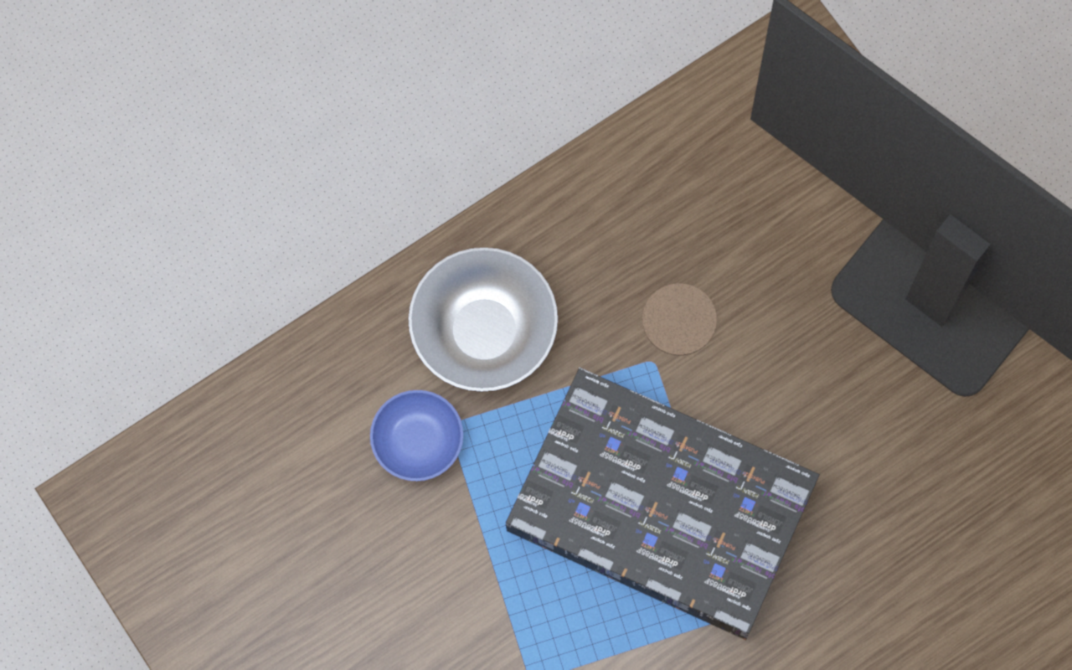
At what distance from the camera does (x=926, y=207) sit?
2.788 meters

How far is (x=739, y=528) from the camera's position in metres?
2.890

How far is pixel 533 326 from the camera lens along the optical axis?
300.2 cm

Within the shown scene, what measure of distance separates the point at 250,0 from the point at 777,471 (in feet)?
5.096

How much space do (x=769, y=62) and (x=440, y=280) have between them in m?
0.502

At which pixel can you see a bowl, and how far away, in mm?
(482, 319), 3015 mm

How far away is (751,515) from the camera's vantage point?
2.894 meters

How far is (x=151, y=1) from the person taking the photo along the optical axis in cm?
407.8

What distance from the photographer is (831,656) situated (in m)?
2.905

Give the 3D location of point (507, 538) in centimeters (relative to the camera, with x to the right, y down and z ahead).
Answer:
(-3.4, 23.9, 294.5)

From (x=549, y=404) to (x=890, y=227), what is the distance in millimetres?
467

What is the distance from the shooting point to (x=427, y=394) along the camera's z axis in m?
2.968

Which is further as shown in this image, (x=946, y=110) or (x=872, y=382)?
(x=946, y=110)

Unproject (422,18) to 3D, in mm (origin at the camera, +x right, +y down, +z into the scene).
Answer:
(-184, -513, 4062)

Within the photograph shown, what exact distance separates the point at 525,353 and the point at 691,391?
203 mm

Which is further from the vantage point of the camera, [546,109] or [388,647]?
[546,109]

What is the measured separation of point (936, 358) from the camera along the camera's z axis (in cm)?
298.7

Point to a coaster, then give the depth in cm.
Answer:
[679, 319], 301.1 cm

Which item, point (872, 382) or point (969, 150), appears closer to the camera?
point (969, 150)
